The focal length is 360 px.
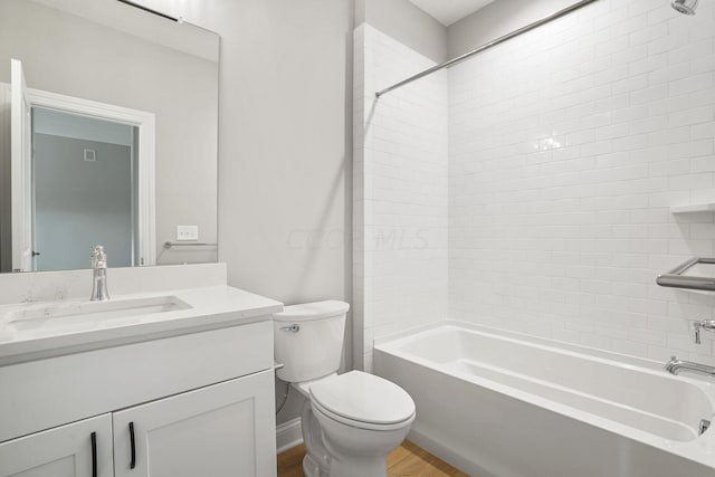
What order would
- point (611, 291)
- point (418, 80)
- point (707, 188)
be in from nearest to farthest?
point (707, 188)
point (611, 291)
point (418, 80)

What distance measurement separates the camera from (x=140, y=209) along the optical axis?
151 cm

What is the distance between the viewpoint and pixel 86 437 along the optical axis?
2.97 feet

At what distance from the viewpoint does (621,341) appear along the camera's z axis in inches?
77.9

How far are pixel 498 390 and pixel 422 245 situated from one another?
3.89 feet

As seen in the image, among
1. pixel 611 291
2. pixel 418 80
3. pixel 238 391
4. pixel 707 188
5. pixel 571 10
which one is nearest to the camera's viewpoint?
pixel 238 391

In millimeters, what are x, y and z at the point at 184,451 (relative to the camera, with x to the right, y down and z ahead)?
(-519, 642, 1071)

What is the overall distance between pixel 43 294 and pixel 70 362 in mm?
586

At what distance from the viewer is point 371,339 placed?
2.23 metres

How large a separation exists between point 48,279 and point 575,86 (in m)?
2.80

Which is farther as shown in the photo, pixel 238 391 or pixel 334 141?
pixel 334 141

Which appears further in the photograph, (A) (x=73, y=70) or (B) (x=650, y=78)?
(B) (x=650, y=78)

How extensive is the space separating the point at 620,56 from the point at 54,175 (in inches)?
110

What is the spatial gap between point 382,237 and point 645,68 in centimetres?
169

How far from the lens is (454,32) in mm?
2846

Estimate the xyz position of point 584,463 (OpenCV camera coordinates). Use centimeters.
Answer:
(86, 85, 134)

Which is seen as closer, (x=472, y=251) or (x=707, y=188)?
(x=707, y=188)

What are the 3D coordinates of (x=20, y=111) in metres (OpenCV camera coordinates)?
(-1.18, -0.45, 1.25)

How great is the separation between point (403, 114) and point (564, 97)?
993mm

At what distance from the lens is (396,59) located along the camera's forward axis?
94.7 inches

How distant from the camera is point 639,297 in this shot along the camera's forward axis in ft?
6.31

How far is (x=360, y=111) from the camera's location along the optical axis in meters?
2.24

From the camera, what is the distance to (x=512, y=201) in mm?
2447
